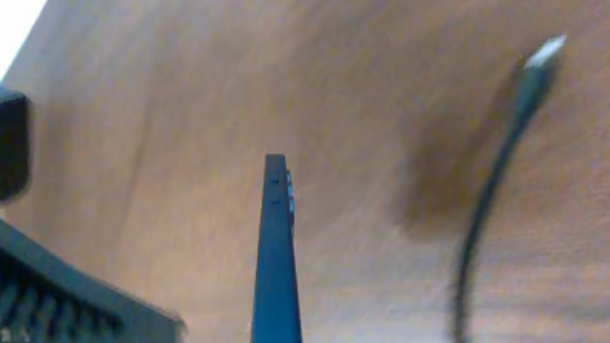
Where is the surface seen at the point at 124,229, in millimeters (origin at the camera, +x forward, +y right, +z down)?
(445, -164, 53)

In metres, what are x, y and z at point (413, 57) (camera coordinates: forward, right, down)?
(0.218, 0.046, -0.049)

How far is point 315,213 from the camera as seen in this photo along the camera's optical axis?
26.0 cm

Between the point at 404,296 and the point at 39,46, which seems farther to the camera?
the point at 39,46

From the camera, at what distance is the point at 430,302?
0.21m

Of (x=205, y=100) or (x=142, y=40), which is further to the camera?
(x=142, y=40)

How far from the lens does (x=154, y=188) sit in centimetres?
39.8

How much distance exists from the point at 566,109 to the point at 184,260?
273 mm

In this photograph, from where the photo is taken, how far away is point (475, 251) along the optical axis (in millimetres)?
194

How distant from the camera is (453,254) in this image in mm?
201

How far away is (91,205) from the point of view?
507mm

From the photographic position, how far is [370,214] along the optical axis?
23.3 cm

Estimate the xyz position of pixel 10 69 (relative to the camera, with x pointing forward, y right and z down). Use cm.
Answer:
(78.9, -47.3, -16.3)

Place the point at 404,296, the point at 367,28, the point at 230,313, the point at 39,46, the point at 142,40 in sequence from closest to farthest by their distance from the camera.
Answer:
the point at 404,296 → the point at 367,28 → the point at 230,313 → the point at 142,40 → the point at 39,46

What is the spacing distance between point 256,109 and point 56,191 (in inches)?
16.27

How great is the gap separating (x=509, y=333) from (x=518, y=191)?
2.06 inches

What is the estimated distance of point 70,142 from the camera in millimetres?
563

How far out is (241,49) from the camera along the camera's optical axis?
31.4 cm

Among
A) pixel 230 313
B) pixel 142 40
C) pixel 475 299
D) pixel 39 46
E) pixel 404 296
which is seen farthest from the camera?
pixel 39 46

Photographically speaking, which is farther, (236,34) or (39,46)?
(39,46)

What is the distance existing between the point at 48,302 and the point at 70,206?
1.569 feet

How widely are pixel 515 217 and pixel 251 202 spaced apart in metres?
0.16

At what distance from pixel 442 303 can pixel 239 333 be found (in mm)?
150
